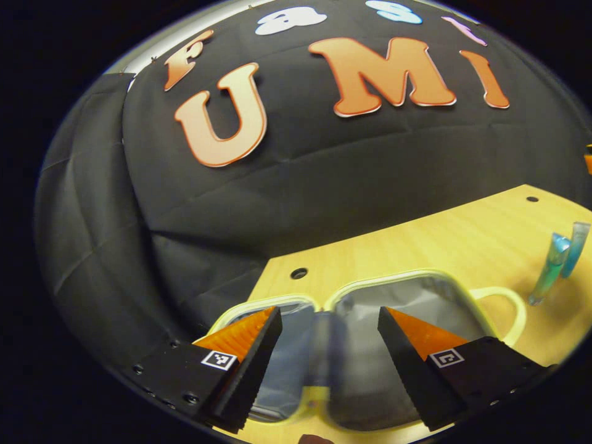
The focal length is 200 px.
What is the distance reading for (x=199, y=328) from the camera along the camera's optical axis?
26.88 inches

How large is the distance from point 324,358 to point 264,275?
0.445m

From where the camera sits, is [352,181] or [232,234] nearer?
[352,181]

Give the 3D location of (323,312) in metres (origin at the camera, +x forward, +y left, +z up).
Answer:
(0.296, -0.041, -0.173)

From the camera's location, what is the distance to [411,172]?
1.544 feet

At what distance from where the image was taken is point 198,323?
2.262 feet

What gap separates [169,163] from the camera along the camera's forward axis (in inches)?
21.57

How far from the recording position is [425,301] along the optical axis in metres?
0.262

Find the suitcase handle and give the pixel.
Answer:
[520, 306]

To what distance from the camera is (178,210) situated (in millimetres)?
618

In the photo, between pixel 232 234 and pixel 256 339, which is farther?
pixel 232 234

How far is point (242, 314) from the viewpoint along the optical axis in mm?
385

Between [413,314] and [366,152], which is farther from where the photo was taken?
[366,152]

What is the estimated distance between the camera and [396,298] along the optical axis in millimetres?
295

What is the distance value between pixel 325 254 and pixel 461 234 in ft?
1.359

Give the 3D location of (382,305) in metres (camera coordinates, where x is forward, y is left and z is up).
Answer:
(0.307, -0.152, -0.176)

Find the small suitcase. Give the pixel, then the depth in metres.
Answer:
[402, 275], 0.291 metres

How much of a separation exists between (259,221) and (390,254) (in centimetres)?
40.2

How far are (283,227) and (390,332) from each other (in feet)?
1.734
